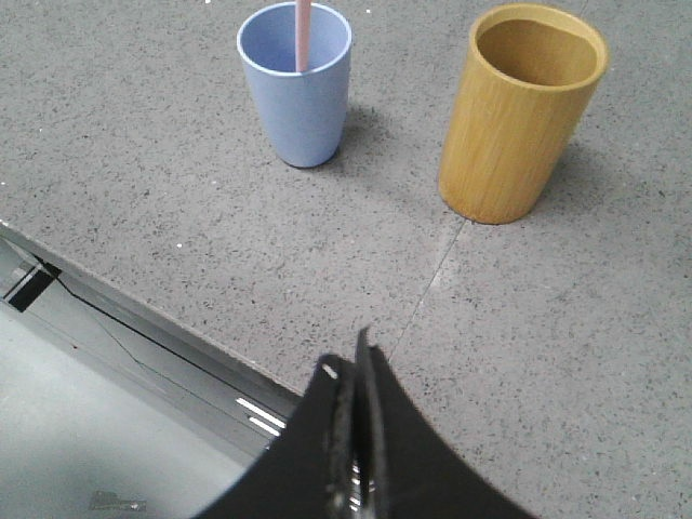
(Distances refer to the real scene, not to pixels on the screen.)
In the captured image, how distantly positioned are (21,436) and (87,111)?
0.993m

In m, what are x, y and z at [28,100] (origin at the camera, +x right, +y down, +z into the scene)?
(-0.282, -0.132, 0.483)

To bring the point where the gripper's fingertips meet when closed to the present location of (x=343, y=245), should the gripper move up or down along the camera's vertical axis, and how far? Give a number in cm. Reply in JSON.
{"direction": "up", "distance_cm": 3.3}

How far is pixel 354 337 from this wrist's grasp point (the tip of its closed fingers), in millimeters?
243

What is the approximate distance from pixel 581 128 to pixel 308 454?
0.456 meters

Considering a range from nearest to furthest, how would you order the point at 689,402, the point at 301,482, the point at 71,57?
the point at 301,482, the point at 689,402, the point at 71,57

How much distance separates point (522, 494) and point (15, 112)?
49.9 centimetres

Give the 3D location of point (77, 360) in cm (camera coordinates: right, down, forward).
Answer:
(-62.1, 26.6, 125.7)

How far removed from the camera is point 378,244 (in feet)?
1.302

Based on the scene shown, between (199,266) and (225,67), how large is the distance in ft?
0.715

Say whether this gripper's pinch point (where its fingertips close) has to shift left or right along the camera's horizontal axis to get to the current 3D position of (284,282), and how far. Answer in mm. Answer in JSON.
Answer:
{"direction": "left", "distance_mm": 44}

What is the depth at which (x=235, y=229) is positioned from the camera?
405 mm

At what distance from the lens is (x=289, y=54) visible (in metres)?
0.406

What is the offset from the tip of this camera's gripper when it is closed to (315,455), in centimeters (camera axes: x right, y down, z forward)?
(-0.7, -0.3, -4.2)

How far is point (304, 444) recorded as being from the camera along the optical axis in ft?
0.256

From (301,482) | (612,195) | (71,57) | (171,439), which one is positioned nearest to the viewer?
(301,482)

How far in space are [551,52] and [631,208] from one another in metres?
0.144

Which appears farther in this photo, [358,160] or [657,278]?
[358,160]

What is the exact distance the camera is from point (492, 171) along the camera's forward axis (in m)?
0.357

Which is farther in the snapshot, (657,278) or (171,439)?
(171,439)

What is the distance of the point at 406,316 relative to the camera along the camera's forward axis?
36.6 centimetres

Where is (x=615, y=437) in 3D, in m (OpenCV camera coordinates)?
(0.164, 0.114, 0.322)

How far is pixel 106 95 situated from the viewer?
0.486 metres

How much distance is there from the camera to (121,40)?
1.731 ft

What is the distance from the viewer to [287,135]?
0.394 meters

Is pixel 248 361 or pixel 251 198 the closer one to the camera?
pixel 248 361

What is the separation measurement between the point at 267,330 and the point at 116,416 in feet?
3.262
